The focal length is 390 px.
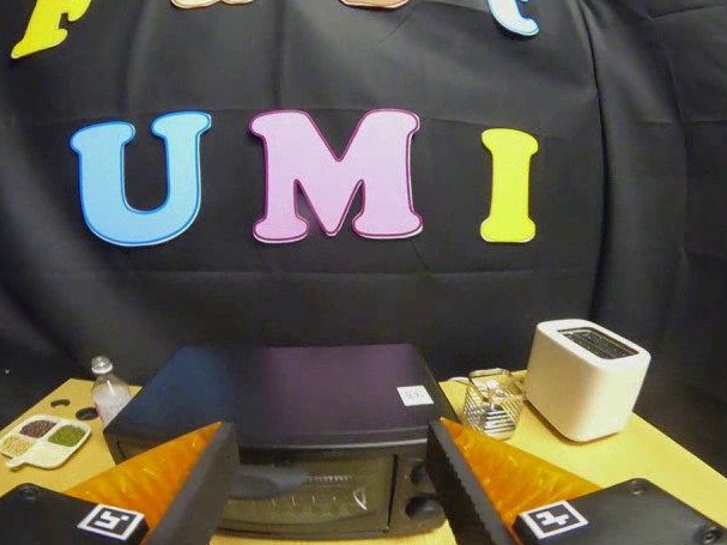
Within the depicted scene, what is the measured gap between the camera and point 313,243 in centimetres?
80.8

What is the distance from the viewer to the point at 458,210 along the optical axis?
85.7 cm

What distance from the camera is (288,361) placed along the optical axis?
1.513 feet

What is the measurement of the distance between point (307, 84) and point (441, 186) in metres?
0.389

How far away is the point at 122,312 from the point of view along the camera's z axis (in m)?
0.737

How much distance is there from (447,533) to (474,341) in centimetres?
60.8

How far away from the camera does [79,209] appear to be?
678 mm

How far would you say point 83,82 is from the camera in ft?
2.035

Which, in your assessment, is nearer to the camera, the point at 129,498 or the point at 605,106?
the point at 129,498

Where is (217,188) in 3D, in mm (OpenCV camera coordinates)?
(-296, -197, 746)

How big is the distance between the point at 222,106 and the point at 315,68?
222 millimetres

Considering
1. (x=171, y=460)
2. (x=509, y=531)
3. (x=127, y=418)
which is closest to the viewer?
(x=509, y=531)

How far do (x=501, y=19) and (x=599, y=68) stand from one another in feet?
1.115

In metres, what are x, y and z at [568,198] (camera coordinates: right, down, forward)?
(0.539, -0.218, 0.911)

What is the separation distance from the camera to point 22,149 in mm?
607

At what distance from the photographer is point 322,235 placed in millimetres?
809

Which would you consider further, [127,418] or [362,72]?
[362,72]

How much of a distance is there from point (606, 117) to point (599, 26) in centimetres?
38.6

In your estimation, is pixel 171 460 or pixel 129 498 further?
pixel 171 460

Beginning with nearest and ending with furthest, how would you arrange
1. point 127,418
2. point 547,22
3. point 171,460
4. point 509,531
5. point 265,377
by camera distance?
point 509,531 < point 171,460 < point 127,418 < point 265,377 < point 547,22

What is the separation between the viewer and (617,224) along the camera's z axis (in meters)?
0.912

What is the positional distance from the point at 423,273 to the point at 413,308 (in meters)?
0.091

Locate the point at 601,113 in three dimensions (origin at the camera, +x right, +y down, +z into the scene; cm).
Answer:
(69.5, -51.3, 88.3)
